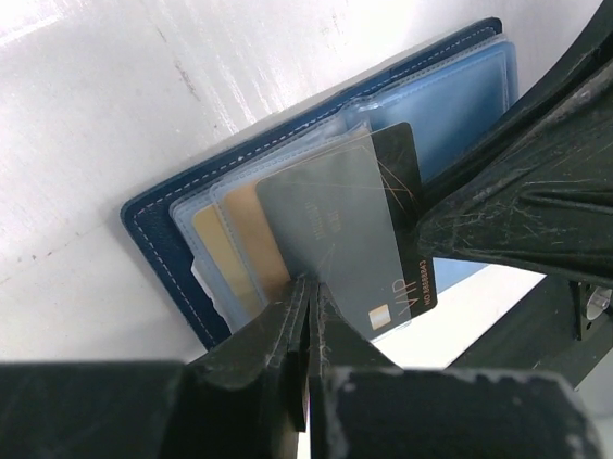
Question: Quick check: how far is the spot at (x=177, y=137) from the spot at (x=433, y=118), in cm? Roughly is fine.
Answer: 9 cm

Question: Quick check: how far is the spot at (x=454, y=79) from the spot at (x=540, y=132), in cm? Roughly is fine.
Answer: 5 cm

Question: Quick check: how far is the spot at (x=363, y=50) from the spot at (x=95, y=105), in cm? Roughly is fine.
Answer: 9 cm

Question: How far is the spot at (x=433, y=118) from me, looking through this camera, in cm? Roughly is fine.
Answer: 16 cm

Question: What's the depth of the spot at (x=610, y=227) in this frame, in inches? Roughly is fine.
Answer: 5 in

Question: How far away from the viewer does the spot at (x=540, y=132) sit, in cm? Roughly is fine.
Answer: 12 cm

